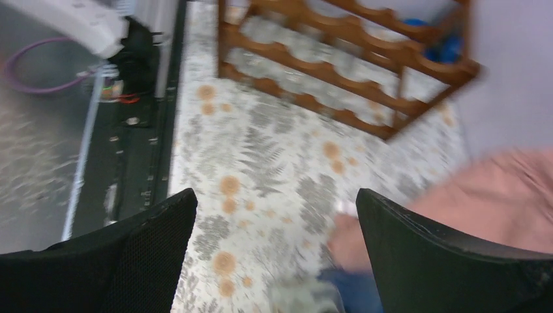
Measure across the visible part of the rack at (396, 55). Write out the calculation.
Physical size ≈ 48.2 cm
Edge pixels: (218, 70), (479, 70)
Size in pixels = 479 − 218 = 261 px
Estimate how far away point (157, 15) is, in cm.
66.2
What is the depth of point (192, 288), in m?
0.49
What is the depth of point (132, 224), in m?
0.10
